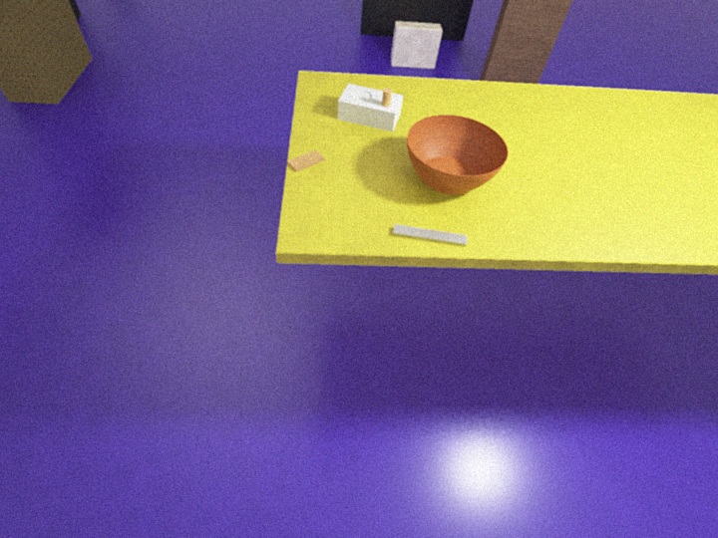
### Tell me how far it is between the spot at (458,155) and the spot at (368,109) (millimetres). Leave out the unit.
218

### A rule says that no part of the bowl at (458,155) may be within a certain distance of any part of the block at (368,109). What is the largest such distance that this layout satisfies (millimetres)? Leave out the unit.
84

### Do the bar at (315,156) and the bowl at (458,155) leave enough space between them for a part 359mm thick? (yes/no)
No.

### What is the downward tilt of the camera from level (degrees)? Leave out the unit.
51

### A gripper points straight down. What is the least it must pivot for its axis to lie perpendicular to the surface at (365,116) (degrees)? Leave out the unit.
90

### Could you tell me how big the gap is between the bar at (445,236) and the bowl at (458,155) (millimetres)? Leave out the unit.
89

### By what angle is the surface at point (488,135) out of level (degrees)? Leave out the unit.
76

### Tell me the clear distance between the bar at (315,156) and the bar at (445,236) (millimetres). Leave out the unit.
222

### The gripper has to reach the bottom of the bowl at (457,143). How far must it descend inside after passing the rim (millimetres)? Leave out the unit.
75

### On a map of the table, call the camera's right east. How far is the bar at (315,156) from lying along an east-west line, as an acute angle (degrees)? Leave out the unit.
38

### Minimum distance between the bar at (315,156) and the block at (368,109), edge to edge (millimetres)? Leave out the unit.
130

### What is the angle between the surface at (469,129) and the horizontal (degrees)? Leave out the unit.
73

